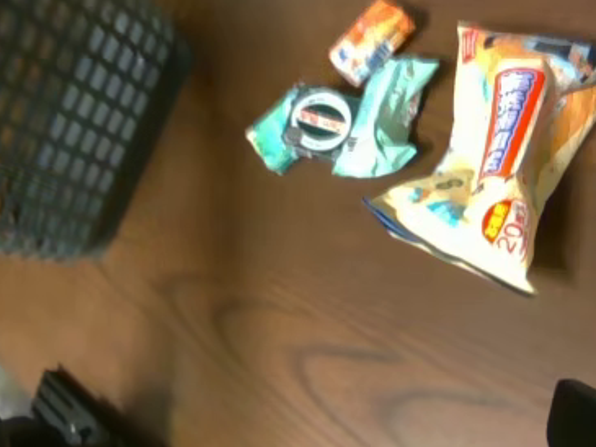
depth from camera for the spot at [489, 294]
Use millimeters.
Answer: 403 millimetres
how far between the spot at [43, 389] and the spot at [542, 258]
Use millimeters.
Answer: 600 millimetres
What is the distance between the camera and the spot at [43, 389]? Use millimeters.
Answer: 654 millimetres
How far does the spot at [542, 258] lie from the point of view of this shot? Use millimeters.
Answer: 390 millimetres
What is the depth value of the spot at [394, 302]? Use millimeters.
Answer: 443 millimetres
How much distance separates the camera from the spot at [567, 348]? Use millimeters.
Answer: 363 millimetres
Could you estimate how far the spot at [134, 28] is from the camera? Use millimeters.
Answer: 615 millimetres
